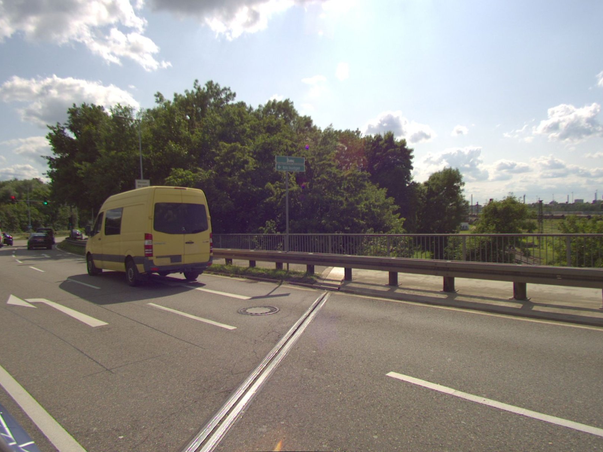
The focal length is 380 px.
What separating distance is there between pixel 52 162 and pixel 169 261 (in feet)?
113

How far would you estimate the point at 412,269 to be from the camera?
827 cm

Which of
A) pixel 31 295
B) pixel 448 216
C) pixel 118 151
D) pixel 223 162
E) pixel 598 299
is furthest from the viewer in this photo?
pixel 448 216

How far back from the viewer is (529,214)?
36.4 metres

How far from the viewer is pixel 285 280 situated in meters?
10.5

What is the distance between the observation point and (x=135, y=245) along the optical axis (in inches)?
385

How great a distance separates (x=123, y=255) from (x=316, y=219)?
10646 millimetres

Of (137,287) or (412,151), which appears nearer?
(137,287)

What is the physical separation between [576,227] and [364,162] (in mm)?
38605

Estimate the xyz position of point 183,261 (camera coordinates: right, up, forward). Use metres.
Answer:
(-2.95, -0.87, 9.37)

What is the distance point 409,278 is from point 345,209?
929 centimetres

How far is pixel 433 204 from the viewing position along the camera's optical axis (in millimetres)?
67199

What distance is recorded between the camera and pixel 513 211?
3637 centimetres

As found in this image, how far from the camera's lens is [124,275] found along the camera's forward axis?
1057cm

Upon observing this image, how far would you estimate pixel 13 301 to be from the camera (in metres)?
8.38

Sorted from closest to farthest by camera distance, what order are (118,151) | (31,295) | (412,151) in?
(31,295)
(118,151)
(412,151)

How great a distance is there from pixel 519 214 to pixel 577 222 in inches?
654

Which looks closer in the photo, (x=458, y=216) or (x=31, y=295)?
(x=31, y=295)

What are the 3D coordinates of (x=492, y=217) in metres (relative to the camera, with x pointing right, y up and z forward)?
(18.66, 0.79, 37.19)

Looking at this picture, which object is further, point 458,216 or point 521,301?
point 458,216

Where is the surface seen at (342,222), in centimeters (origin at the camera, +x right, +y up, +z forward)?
(198, 15, 1843)

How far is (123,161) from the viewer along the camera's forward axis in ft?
93.9

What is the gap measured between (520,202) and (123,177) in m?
36.1
